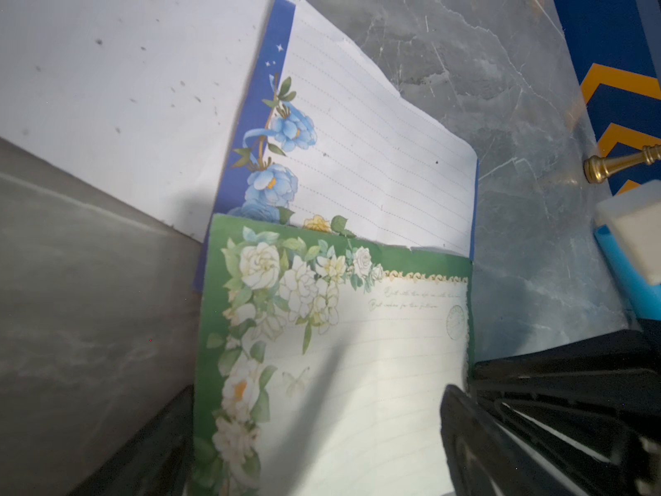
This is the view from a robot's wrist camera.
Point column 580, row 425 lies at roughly 0.150 metres from the camera.
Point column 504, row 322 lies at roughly 0.205 metres from the camera.
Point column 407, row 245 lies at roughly 0.159 metres from the camera.
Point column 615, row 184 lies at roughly 0.433 metres from the camera.
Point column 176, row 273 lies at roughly 0.096 metres from the camera.
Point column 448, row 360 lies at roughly 0.169 metres from the camera.
